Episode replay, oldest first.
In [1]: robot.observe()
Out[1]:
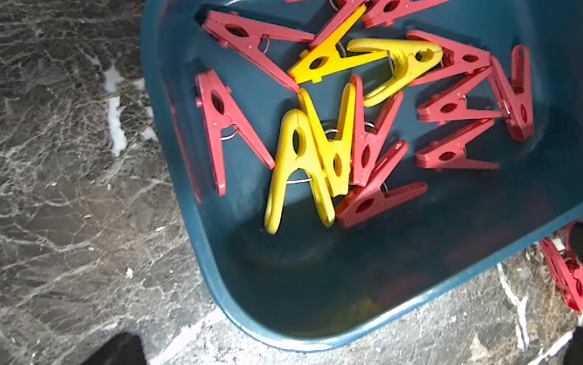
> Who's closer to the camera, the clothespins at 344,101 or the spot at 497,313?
clothespins at 344,101
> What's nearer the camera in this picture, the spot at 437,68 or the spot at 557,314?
spot at 437,68
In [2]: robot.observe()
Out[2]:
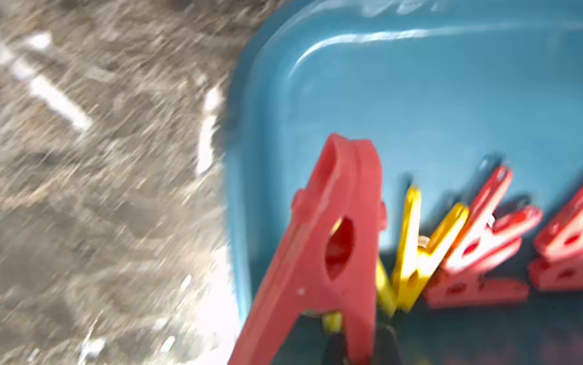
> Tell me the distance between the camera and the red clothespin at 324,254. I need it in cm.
7.8
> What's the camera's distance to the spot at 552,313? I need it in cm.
21.6
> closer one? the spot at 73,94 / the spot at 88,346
spot at 73,94
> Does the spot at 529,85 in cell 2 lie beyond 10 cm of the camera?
Yes
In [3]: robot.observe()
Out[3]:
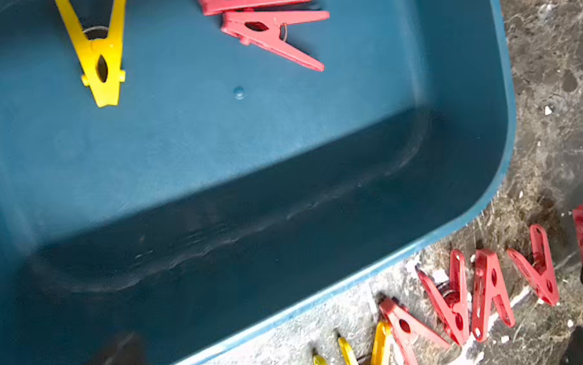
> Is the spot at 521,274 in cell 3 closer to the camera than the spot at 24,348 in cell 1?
No
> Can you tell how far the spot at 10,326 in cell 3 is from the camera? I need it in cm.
18.6
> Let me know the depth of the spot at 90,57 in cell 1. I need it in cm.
21.1
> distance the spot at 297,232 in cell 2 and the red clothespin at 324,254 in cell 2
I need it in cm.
0.7
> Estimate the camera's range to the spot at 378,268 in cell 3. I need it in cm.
19.4
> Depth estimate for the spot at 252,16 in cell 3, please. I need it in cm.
21.0
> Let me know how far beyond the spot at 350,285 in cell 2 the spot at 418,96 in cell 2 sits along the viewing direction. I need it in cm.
12.9
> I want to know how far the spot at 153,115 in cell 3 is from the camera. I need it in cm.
21.8
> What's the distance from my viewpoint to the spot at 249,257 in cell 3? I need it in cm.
22.4
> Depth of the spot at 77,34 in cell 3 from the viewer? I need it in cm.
19.2
